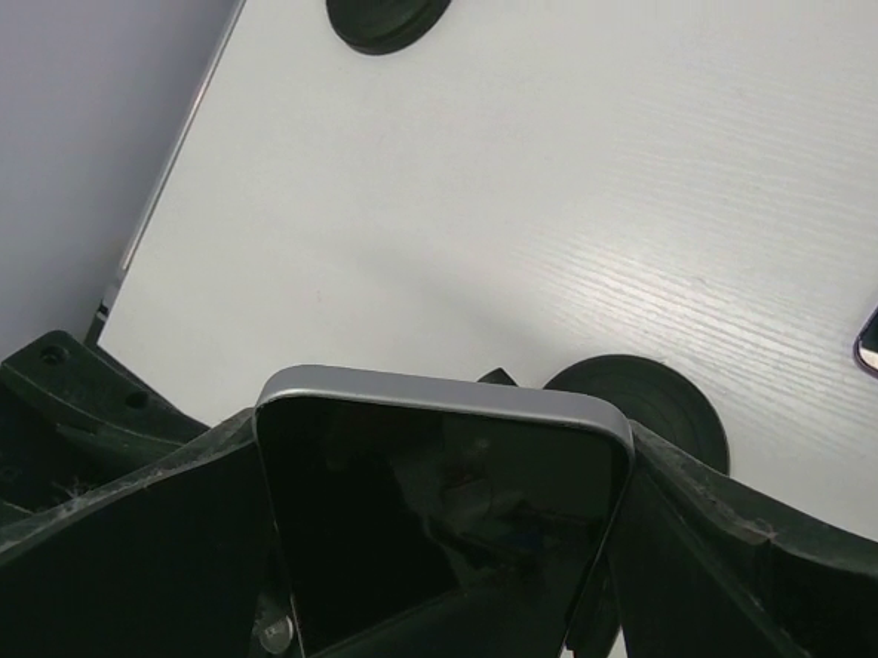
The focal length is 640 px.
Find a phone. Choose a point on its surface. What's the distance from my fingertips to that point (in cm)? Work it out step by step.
Where the fingertips would meet: at (441, 431), depth ≈ 14.9 cm
Phone: at (445, 480), depth ≈ 11.8 cm
Ahead = object depth − fingertip depth = 11.8 − 14.9 = -3.1 cm
Right of the fingertips ≈ 0.1 cm
Down from the fingertips ≈ 0.5 cm
Straight-line distance = √(ahead² + right² + down²) = √((-3.1)² + 0.1² + 0.5²) = 3.1 cm
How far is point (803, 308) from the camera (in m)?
0.321
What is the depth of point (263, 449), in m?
0.123
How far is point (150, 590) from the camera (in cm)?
8.1
